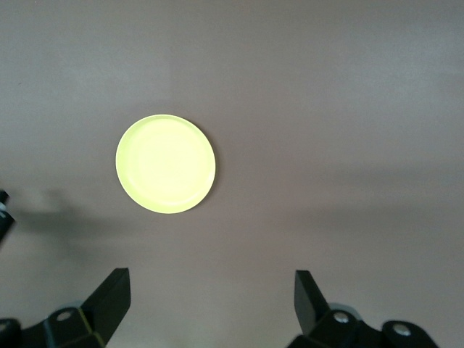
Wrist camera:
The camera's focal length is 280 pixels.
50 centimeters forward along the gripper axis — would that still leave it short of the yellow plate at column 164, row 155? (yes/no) No.
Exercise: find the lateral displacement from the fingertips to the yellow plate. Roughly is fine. 11 centimeters to the left.
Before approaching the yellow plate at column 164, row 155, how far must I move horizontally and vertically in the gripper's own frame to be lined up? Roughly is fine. 11 centimeters to the left, 5 centimeters up.
